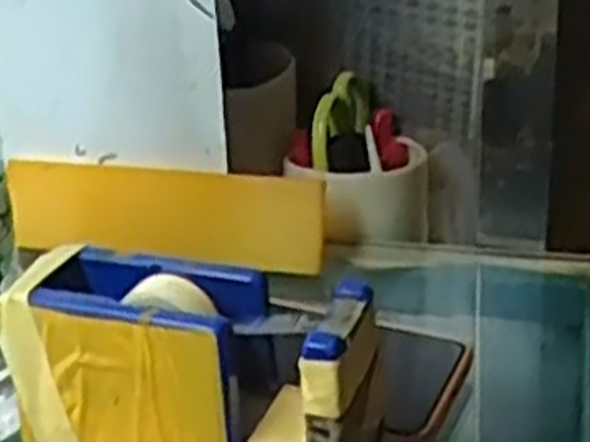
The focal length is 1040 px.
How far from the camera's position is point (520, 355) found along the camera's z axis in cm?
59.6

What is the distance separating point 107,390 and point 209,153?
216 mm

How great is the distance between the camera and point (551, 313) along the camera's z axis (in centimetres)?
54.7

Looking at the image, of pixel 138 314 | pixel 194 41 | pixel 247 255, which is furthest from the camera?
pixel 247 255

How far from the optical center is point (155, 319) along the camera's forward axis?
0.360 m

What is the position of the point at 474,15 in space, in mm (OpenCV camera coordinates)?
(104, -119, 599)

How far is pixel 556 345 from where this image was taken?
1.912 ft

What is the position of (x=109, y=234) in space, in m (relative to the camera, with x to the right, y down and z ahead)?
(-0.108, 0.008, 0.602)

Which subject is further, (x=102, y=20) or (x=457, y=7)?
(x=457, y=7)

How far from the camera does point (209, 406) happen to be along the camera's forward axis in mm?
367

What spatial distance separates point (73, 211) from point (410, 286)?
0.653 ft

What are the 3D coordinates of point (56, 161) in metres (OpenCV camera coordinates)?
(-0.139, -0.034, 0.601)

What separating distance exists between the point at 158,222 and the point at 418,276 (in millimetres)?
150

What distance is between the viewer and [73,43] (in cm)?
55.4

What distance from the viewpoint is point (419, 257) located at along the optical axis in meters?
0.566

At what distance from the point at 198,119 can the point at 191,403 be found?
22.2cm

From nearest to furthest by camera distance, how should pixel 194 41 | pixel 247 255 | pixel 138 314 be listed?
pixel 138 314 < pixel 194 41 < pixel 247 255

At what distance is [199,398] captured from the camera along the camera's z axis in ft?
1.203

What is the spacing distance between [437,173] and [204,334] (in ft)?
1.027

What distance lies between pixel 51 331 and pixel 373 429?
12.2 cm

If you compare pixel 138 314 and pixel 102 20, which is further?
pixel 102 20

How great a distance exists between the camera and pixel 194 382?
1.197 ft

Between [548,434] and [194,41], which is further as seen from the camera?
[548,434]
